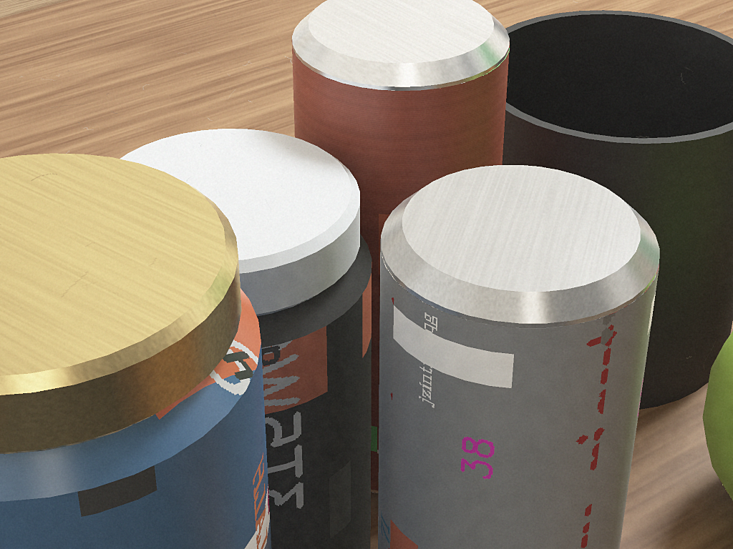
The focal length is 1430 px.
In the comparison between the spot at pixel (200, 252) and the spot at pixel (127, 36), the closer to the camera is the spot at pixel (200, 252).
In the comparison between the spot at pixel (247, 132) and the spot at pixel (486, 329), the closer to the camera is the spot at pixel (486, 329).
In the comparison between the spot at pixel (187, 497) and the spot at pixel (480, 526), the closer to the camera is the spot at pixel (187, 497).
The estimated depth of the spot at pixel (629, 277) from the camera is 26.0 centimetres.
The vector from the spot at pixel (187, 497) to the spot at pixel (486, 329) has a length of 6.1 centimetres.
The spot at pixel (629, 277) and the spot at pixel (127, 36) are 43.9 centimetres apart.
